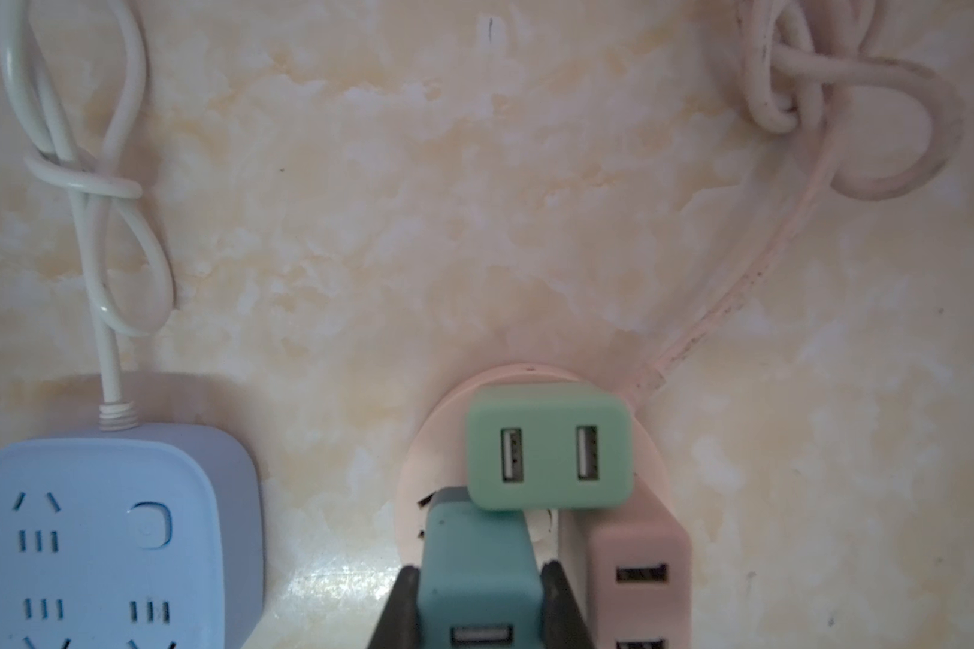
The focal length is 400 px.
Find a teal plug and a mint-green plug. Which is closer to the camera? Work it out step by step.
Teal plug: at (479, 598), depth ~ 7.6 cm
Mint-green plug: at (550, 448), depth ~ 9.7 cm
Comparison: 7.6 < 9.7
Answer: teal plug
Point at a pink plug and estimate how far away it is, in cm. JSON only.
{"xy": [638, 592], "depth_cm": 9.8}
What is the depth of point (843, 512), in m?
0.17
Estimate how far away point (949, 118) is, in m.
0.12
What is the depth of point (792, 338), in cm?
16.5
